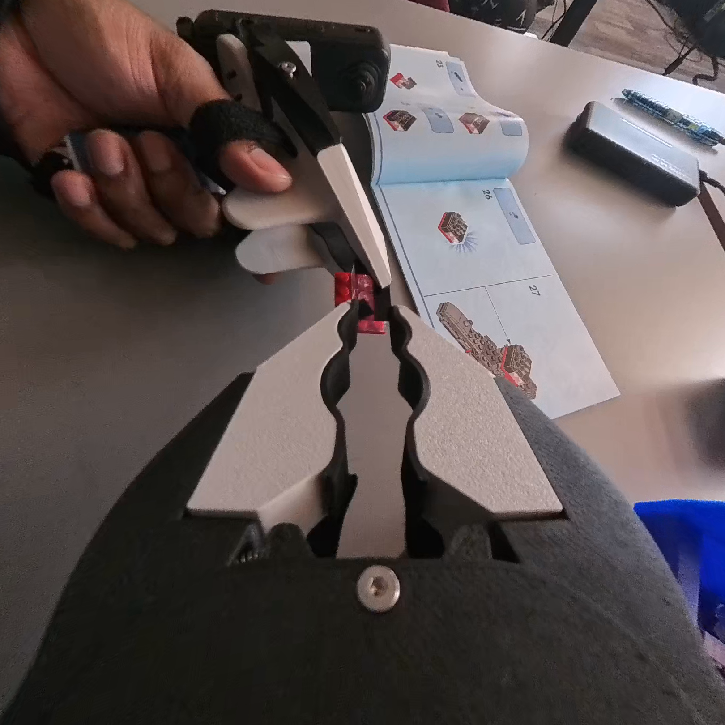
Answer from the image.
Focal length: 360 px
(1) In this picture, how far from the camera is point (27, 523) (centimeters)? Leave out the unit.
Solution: 16.1
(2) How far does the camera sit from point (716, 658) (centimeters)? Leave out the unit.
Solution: 18.6
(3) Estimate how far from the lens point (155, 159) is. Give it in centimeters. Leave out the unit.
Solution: 15.7
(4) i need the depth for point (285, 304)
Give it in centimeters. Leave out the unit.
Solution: 21.7
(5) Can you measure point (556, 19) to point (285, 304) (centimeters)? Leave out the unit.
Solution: 304.8
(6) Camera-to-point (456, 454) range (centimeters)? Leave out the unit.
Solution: 7.5
